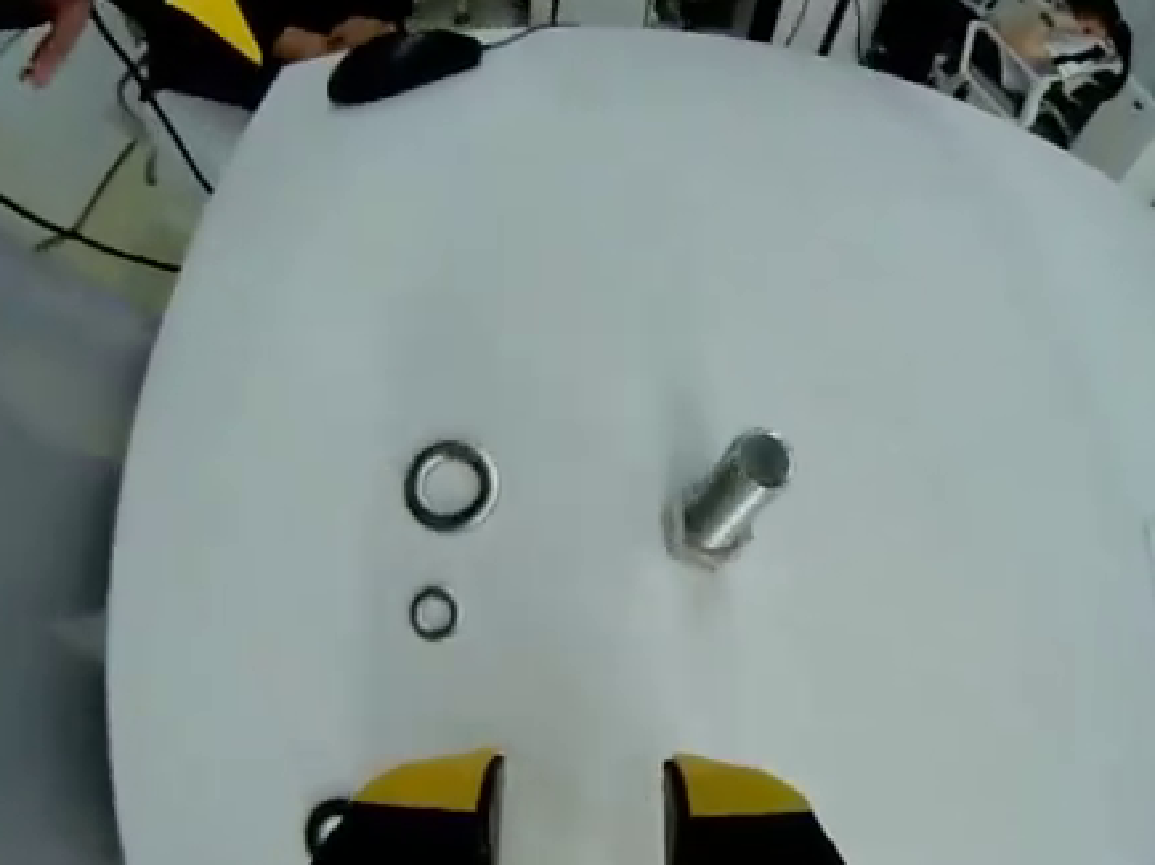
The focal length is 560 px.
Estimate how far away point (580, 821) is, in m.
0.170
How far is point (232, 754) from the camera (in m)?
0.171
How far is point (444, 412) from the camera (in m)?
0.213
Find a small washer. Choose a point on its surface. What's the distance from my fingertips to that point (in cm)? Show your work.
Where the fingertips would meet: at (576, 773), depth ≈ 12.5 cm
Small washer: at (447, 452), depth ≈ 20.7 cm
Forward = object depth − fingertip depth = 20.7 − 12.5 = 8.2 cm
Right of the fingertips ≈ -4.6 cm
Down from the fingertips ≈ -8.6 cm
Total distance = √(forward² + right² + down²) = √(8.2² + (-4.6)² + (-8.6)²) = 12.7 cm
